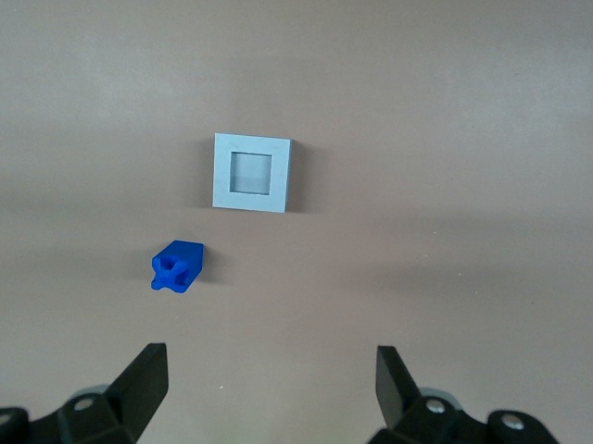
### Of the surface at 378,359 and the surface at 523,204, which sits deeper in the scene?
The surface at 523,204

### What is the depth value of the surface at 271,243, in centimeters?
About 53.8 centimetres

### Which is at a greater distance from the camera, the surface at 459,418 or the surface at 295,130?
The surface at 295,130

